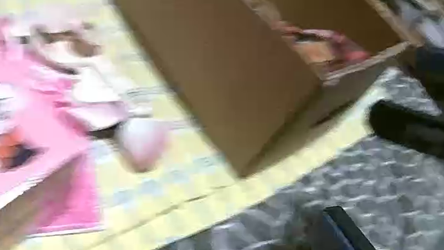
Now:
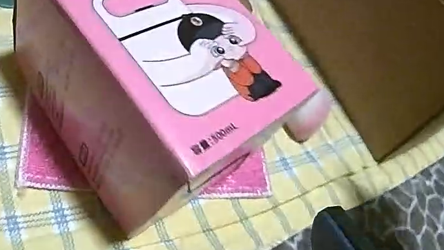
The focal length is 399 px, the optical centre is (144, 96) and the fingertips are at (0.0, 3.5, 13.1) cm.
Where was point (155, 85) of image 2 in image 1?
out of view
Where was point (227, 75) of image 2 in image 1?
out of view
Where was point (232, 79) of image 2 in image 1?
out of view
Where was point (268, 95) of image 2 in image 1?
[28, 163]
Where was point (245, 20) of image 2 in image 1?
[22, 92]
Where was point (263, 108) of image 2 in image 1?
[21, 175]
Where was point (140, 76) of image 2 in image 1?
out of view
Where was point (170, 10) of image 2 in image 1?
out of view
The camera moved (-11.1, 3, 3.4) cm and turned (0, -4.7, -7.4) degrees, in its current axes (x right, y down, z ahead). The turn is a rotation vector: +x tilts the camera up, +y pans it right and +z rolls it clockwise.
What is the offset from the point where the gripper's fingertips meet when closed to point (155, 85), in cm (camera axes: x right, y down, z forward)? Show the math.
Same point in image 1: out of view, so can't triangulate
Depth by eye ≈ 16.6 cm
Right of the camera = (x − centre x) × depth / focal length = (155 − 144) × 16.6 / 399 = 0.5 cm
Down from the camera = (y − centre y) × depth / focal length = (85 − 96) × 16.6 / 399 = -0.5 cm
Offset = (right, down, depth) − fingertips = (0.5, -0.5, 16.6) − (0.0, 3.5, 13.1) = (0.5, -4.0, 3.5) cm
Between the fingers? no
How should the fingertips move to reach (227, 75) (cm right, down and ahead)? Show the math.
Same point in image 1: out of view, so can't triangulate
Depth by eye ≈ 18.1 cm
Right of the camera = (x − centre x) × depth / focal length = (227 − 144) × 18.1 / 399 = 3.8 cm
Down from the camera = (y − centre y) × depth / focal length = (75 − 96) × 18.1 / 399 = -1.0 cm
Offset = (right, down, depth) − fingertips = (3.8, -1.0, 18.1) − (0.0, 3.5, 13.1) = (3.8, -4.5, 5.0) cm
Between the fingers? no
